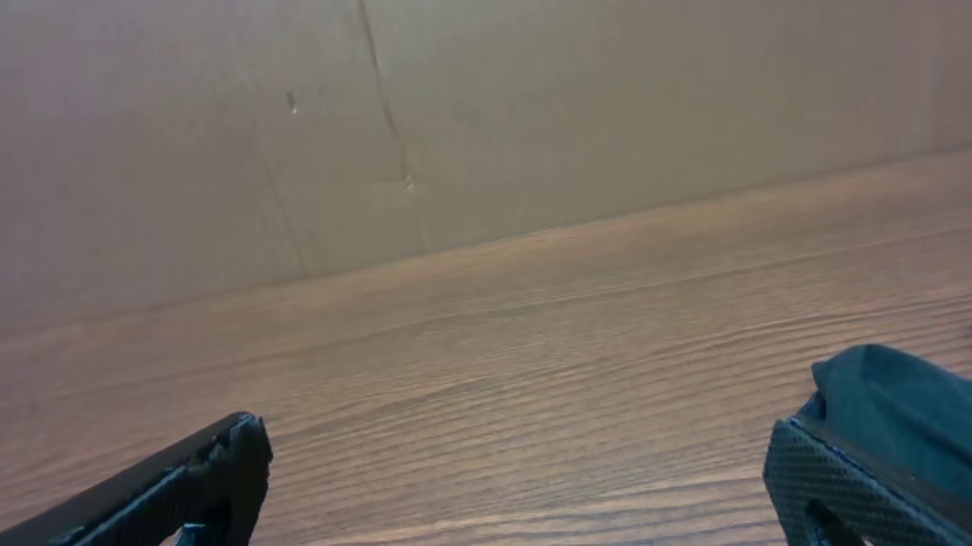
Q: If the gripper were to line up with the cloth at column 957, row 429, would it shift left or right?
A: right
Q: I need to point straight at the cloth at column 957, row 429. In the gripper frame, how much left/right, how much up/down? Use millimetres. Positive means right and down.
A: [212, 116]
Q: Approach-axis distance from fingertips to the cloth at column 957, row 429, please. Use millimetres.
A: 127
